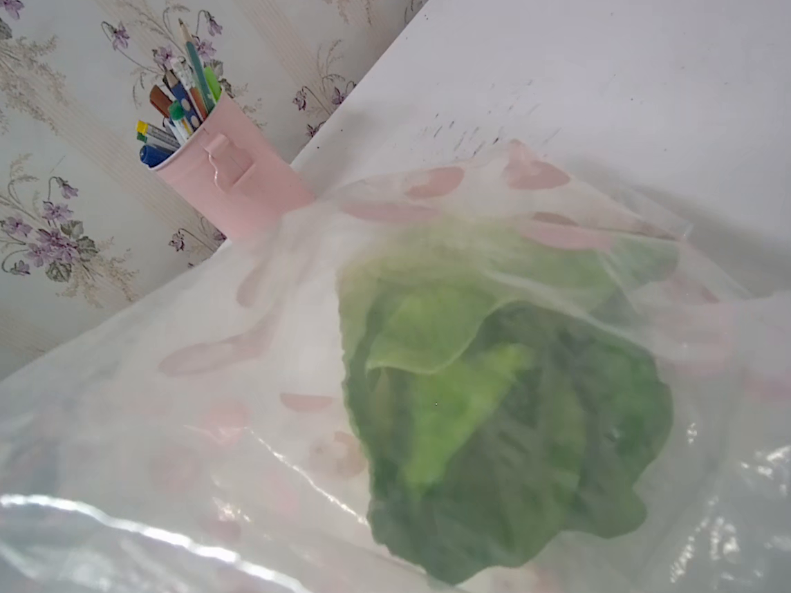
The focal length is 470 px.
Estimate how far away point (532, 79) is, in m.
0.36
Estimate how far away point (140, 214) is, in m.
0.55
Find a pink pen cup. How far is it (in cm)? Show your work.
Pixel: (227, 172)
Edges: (203, 215), (270, 145)
Size in the image = √((270 − 203)² + (215 − 145)²) = 97 px
Physical size ≈ 8.2 cm
Distance = focal length × physical size / size in the image = 470 × 8.2 / 97 = 39.7 cm
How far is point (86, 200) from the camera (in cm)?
51.7
